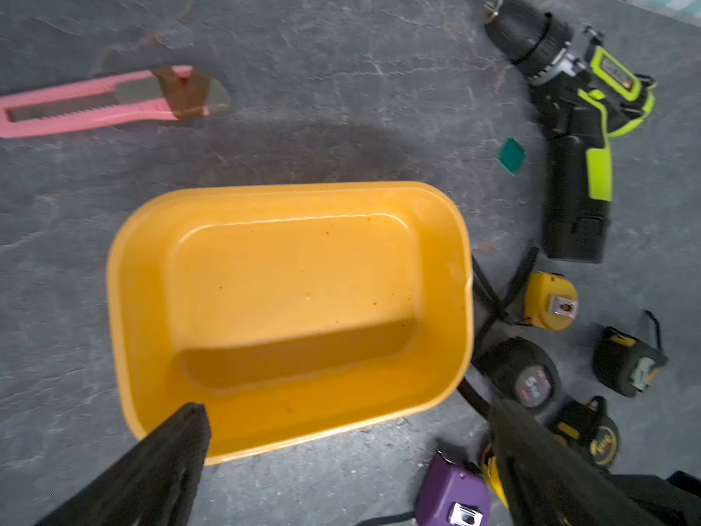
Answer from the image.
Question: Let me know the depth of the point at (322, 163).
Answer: Roughly 262 millimetres from the viewpoint.

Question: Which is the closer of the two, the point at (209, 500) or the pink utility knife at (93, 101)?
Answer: It looks like the pink utility knife at (93, 101) is nearer.

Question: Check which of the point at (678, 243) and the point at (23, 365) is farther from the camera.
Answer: The point at (678, 243) sits farther back.

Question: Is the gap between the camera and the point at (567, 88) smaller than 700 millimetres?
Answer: yes

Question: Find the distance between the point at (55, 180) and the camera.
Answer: 207 millimetres or so.

